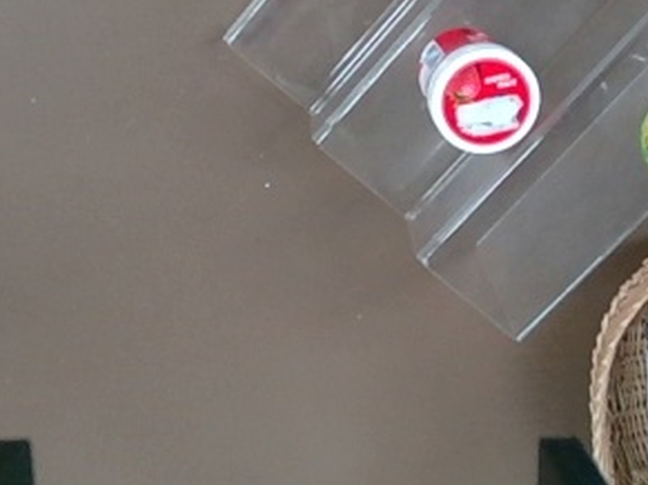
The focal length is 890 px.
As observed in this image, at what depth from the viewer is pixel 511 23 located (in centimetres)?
57.2

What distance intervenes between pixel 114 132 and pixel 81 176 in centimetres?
4.0

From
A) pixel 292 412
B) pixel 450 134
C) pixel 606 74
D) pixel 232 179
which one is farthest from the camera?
pixel 292 412

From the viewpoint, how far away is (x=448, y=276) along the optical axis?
1.951ft

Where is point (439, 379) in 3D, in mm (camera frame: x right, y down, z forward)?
(87, 102, 675)

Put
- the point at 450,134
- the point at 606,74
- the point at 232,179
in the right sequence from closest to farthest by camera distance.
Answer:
1. the point at 450,134
2. the point at 606,74
3. the point at 232,179

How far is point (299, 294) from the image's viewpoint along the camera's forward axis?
0.646 metres

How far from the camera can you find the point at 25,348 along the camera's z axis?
661mm

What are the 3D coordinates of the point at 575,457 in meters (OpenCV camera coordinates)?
(0.037, 0.031, 0.134)

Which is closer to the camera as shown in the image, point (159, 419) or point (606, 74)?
point (606, 74)

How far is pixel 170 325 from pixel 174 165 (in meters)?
0.123

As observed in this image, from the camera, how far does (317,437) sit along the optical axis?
2.266 feet

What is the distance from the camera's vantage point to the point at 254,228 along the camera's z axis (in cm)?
62.6

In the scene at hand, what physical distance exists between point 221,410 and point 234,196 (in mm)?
170

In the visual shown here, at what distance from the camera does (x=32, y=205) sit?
618mm

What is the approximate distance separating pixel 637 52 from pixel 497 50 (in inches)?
7.92

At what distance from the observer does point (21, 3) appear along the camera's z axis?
0.564m

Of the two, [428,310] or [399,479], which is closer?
[428,310]

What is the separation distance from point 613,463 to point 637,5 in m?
0.342

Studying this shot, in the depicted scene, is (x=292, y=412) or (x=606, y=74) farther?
(x=292, y=412)

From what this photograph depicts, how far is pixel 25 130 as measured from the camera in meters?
0.597

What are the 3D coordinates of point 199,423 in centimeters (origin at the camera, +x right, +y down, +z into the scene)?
(-9.3, 13.5, 68.6)

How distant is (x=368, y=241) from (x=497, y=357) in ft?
0.444
